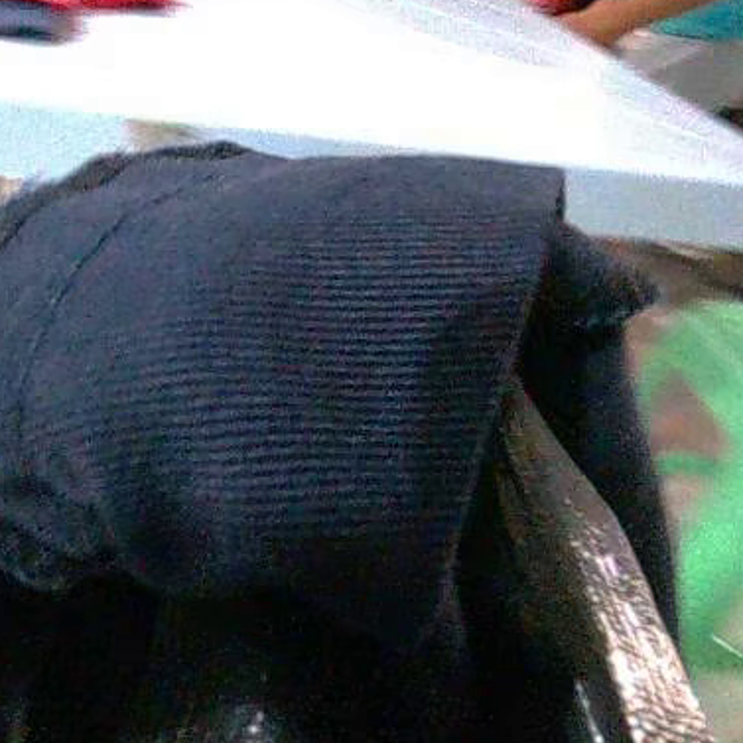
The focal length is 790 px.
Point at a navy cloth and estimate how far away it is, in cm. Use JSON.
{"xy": [200, 373], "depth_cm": 5.7}
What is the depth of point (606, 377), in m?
0.08
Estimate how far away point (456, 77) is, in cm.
50.5
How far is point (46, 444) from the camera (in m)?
0.06
